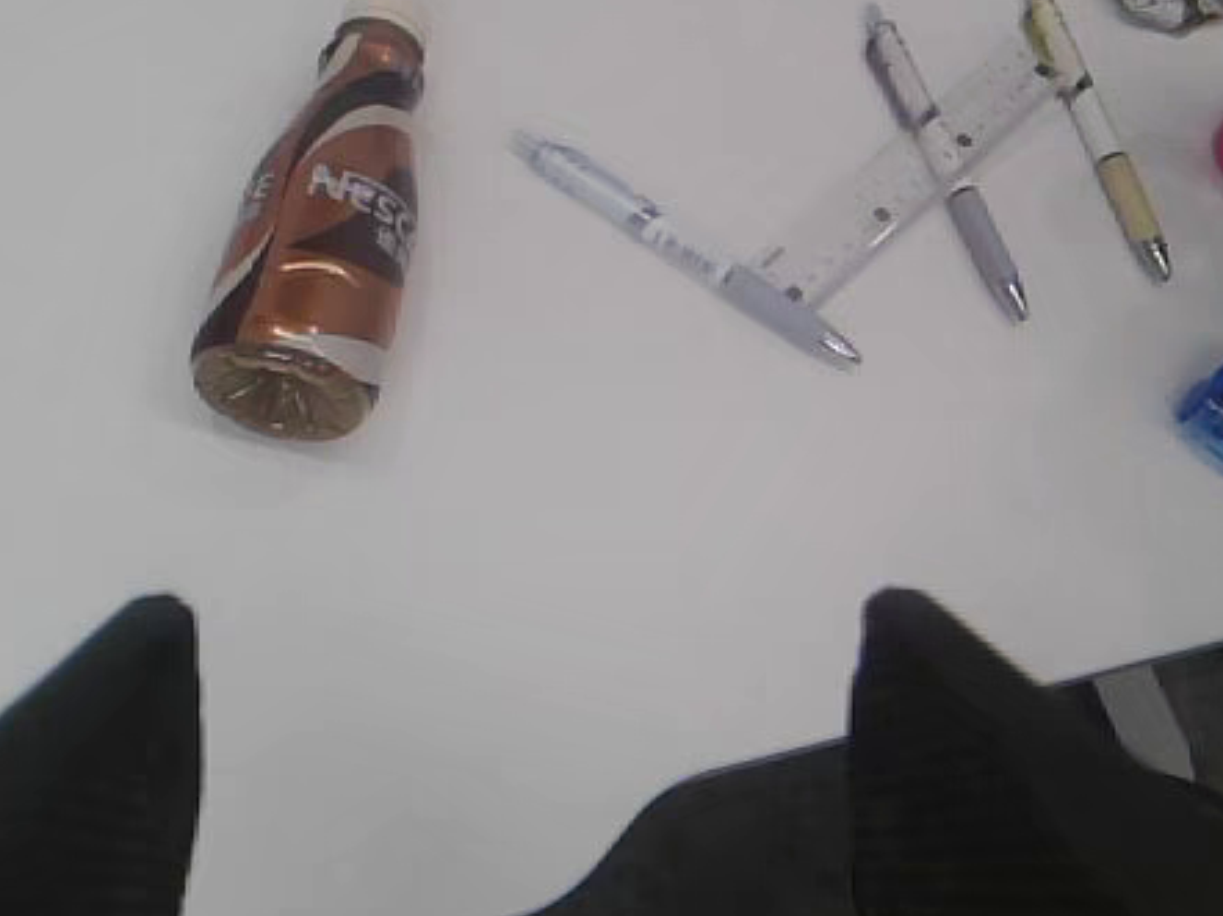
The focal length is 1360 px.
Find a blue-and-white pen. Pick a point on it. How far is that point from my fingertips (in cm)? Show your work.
Where the fingertips would meet: pixel (527, 689), depth ≈ 12.0 cm
Blue-and-white pen: pixel (571, 170), depth ≈ 49.7 cm
Forward = object depth - fingertip depth = 49.7 - 12.0 = 37.7 cm
Right of the fingertips ≈ 2.3 cm
Down from the fingertips ≈ -9.1 cm
Straight-line distance = √(forward² + right² + down²) = √(37.7² + 2.3² + (-9.1)²) = 38.9 cm
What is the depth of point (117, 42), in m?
0.501
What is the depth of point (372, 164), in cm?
43.2
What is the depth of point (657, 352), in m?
0.477
